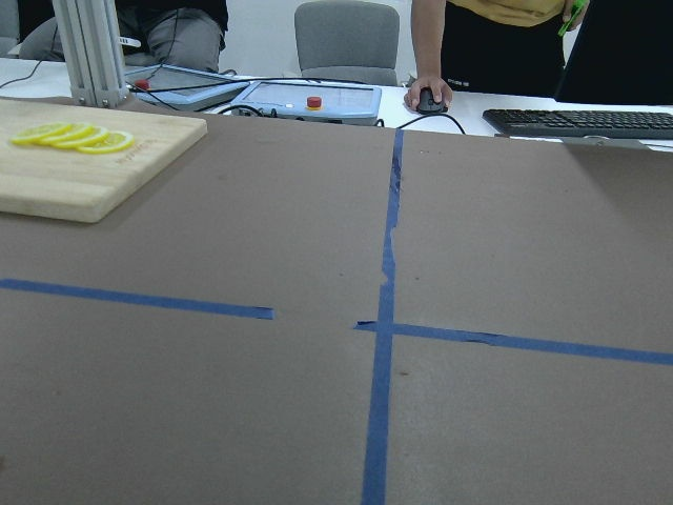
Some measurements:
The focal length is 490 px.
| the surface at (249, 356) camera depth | 277 mm |
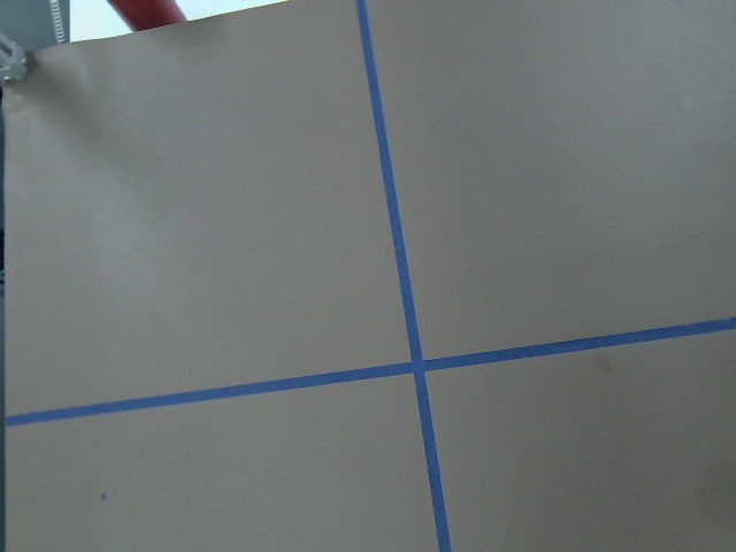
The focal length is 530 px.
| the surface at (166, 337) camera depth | 507 mm |
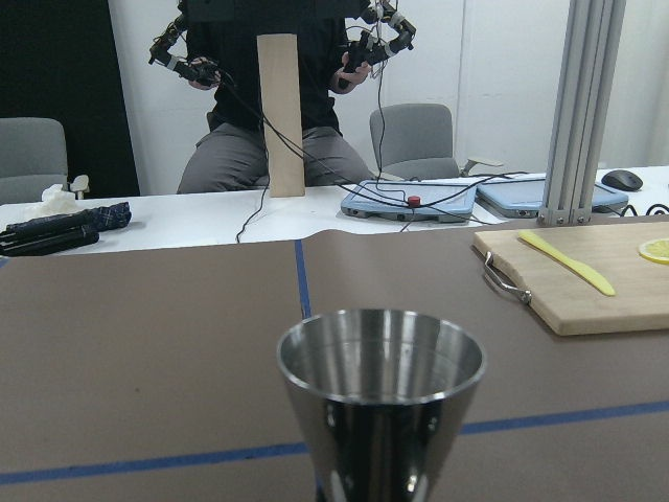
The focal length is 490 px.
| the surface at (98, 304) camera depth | 538 mm |
